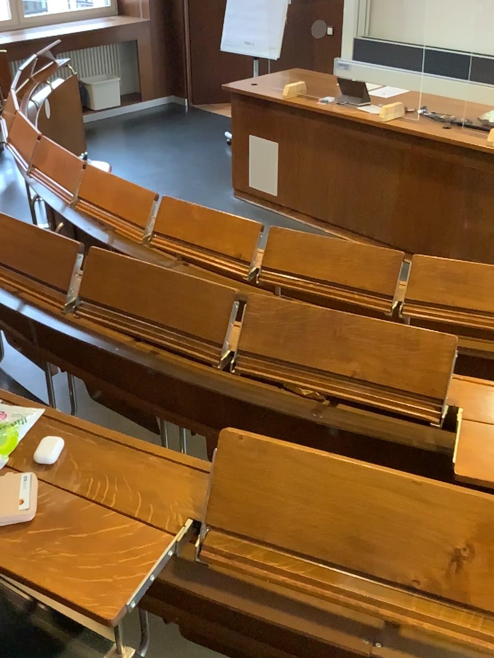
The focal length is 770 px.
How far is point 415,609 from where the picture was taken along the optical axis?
3.73ft

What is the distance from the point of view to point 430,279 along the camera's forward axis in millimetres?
2669

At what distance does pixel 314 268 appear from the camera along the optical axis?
113 inches

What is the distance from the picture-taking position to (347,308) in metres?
2.83

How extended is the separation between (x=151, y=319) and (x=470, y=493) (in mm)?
1301

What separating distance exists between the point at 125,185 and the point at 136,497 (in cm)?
227

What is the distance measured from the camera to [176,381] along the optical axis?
2.41m

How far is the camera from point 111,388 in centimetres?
281

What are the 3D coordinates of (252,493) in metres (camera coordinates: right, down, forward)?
(0.01, 0.26, 1.21)

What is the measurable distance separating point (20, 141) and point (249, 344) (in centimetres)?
268

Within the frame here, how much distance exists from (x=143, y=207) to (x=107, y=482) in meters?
2.11

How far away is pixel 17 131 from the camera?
167 inches

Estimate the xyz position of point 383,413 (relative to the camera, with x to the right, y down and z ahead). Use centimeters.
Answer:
(35, 22, 201)

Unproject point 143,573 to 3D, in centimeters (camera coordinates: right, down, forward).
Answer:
(-16, 38, 120)

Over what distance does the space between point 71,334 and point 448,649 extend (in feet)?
5.51

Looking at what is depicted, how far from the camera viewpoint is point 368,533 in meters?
1.15

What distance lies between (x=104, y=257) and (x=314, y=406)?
0.81 metres

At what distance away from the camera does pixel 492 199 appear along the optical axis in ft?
15.8

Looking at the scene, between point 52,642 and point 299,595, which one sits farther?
point 52,642
